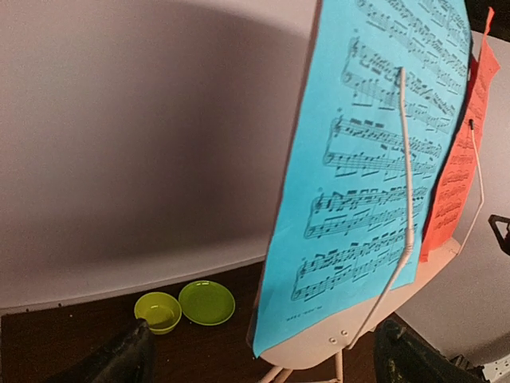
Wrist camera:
I need to center on the red music sheet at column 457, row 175. Shift left or right?
Answer: right
If we only count the gripper's forward direction, how far is the red music sheet from the fingertips? Give it in centimetres. Digits only.
Answer: 20.8
